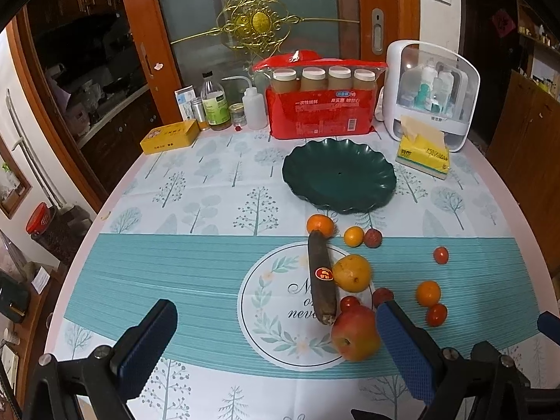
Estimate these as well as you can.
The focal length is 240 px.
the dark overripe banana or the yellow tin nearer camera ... dark overripe banana
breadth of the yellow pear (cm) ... 5
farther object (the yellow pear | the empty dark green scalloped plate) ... empty dark green scalloped plate
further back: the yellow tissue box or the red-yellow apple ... yellow tissue box
